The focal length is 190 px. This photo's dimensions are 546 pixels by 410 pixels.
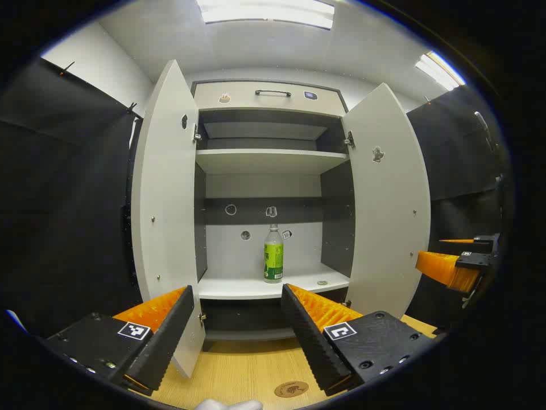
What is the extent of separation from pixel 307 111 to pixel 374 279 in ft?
1.860

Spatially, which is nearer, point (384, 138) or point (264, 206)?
point (384, 138)

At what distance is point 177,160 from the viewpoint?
29.1 centimetres

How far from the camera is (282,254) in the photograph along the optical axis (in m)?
0.530

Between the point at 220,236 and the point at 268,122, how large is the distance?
49.7 centimetres

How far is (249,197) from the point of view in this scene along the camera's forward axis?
2.258 feet

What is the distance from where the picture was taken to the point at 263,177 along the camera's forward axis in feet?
2.314

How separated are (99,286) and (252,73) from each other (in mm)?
2159

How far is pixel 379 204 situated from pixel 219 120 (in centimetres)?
53.8

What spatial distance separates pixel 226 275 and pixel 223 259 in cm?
8.7

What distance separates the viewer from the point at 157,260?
200 millimetres

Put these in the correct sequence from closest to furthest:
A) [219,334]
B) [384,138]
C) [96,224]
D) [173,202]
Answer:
1. [173,202]
2. [384,138]
3. [219,334]
4. [96,224]

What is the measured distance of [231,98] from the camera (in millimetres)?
449

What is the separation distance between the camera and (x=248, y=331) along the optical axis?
0.455 m

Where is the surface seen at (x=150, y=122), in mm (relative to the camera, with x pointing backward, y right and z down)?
(-174, -153, -126)

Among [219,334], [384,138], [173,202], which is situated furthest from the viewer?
[219,334]

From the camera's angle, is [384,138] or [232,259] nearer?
[384,138]

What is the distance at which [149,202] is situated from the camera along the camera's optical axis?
18.9cm

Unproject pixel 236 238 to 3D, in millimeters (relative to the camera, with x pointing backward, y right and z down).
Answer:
(-670, -135, 147)

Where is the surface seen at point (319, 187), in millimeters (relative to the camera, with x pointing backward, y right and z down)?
(-751, 198, -82)

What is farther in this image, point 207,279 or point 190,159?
point 207,279

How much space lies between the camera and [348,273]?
52.1 cm

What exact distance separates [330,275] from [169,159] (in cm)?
60.3
